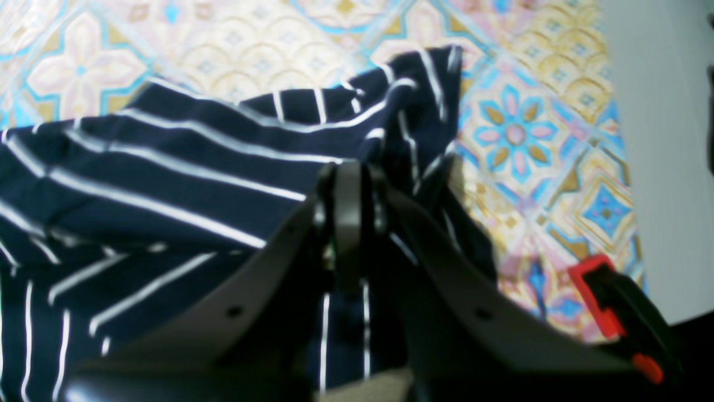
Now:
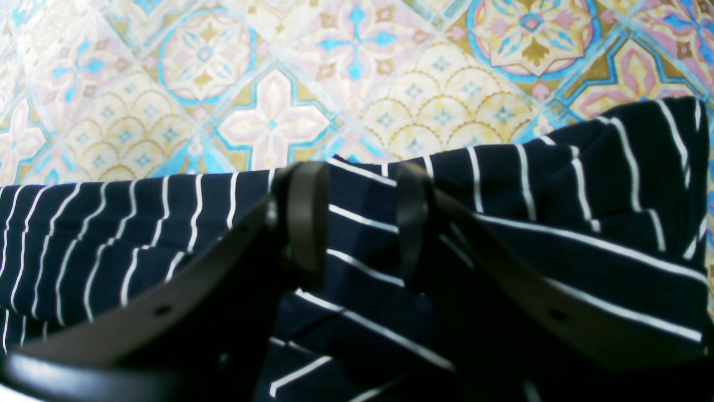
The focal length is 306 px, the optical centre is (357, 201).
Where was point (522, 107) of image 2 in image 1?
[332, 57]
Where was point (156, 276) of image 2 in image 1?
out of view
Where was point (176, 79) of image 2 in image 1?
out of view
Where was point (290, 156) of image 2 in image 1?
[103, 103]
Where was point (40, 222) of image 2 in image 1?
out of view
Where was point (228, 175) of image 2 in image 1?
[31, 125]
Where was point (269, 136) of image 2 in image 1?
[78, 83]
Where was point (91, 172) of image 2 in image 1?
out of view
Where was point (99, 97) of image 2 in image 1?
out of view
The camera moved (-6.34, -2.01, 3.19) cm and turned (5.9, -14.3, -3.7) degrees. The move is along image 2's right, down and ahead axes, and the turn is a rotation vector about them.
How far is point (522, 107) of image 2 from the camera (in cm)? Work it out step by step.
Same point in image 1: (332, 57)
Lens distortion: small
Corrected for the turn = (332, 57) rotated by (-5.9, 14.3, 3.7) degrees = (417, 93)
Disparity in x = 417 - 522 = -105 px
Pixels from centre = 417 - 357 = 60 px
Depth = (focal length · move right - pixels from centre · move ahead) / disparity = (306 · (-6.34) - 60 · 3.19) / (-105) = (-1940.04 - 191.4) / (-105) = -2131.44 / (-105) = 20.3 cm
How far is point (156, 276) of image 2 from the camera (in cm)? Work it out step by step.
Same point in image 1: out of view, so can't triangulate
Depth ≈ 17.9 cm
